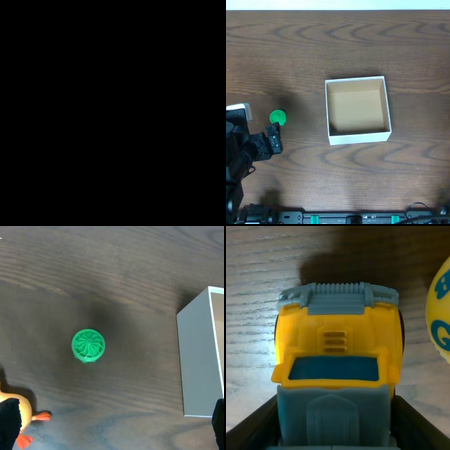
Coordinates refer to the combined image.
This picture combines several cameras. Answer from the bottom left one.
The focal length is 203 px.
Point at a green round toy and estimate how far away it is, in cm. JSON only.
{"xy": [88, 346], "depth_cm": 30.7}
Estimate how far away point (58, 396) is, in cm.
30.4
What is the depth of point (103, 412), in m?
0.31
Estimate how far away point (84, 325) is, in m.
0.35
